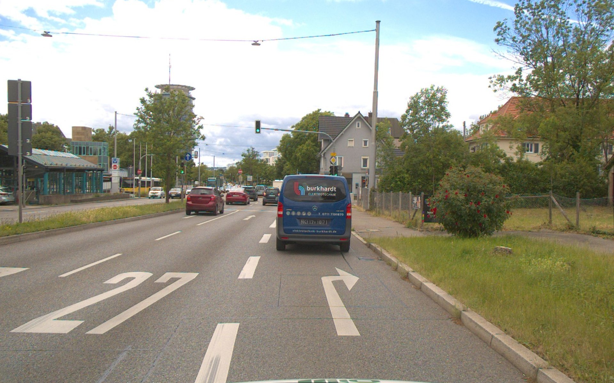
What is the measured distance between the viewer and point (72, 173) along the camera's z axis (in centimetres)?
4806

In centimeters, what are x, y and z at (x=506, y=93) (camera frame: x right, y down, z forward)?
(1511, -704, 4007)

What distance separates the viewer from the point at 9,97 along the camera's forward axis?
14293 millimetres

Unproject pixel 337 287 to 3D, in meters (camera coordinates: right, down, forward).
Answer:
(0.41, 1.51, 8.23)

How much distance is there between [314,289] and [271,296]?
849 millimetres

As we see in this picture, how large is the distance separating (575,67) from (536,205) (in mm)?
8900

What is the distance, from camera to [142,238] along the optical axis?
14892 mm

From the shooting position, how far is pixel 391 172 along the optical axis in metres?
32.5

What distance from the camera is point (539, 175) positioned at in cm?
3272

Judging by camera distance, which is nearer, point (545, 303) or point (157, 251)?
point (545, 303)

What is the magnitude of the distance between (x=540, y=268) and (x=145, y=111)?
28.7m

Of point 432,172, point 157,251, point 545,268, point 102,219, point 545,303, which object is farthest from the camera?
point 432,172

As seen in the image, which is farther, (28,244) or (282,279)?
(28,244)

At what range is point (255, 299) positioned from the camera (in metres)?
7.20

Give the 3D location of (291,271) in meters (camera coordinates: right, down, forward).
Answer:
(-0.40, 1.51, 9.85)

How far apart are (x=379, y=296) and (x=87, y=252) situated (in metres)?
7.30

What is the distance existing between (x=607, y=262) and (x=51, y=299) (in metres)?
8.83

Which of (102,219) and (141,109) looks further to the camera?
(141,109)

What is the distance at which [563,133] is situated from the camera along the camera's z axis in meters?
31.7

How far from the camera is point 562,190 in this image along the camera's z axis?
32.8 metres

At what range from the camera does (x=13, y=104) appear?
1439 cm

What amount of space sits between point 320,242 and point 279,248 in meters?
1.30

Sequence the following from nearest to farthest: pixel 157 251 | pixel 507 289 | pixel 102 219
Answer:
pixel 507 289 → pixel 157 251 → pixel 102 219
